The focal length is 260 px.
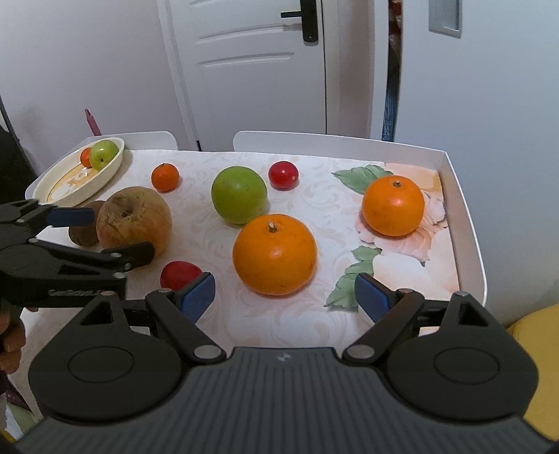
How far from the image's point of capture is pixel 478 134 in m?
0.285

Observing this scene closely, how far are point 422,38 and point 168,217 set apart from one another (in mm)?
355

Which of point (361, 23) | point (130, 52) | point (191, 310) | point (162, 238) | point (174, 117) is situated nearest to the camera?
point (191, 310)

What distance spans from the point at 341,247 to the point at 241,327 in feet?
0.348

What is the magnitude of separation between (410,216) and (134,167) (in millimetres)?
395

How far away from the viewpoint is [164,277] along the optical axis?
0.594 ft

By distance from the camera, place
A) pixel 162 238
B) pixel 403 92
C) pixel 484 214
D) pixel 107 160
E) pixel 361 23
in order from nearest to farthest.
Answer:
pixel 162 238, pixel 403 92, pixel 107 160, pixel 484 214, pixel 361 23

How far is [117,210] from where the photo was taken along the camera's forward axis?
0.624 feet

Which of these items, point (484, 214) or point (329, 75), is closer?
point (484, 214)

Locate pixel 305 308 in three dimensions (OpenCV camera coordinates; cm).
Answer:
(1.6, 6.7, 17.9)

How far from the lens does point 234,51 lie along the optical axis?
103.6 centimetres

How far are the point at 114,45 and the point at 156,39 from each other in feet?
0.945

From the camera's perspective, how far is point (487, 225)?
1.234 ft

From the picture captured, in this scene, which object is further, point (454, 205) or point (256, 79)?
point (256, 79)

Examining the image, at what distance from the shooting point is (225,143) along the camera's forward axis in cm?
142.4

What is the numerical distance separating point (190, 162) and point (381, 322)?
1.125 feet

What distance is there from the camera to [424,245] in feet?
0.687

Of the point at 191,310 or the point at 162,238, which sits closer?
the point at 191,310

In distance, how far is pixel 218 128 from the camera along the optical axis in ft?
4.476

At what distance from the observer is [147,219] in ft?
0.635

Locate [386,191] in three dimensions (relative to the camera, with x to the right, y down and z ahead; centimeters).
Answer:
(8.7, -2.0, 20.7)

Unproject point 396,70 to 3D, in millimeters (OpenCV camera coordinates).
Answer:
(151, -192, 283)

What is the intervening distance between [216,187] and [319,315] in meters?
0.140
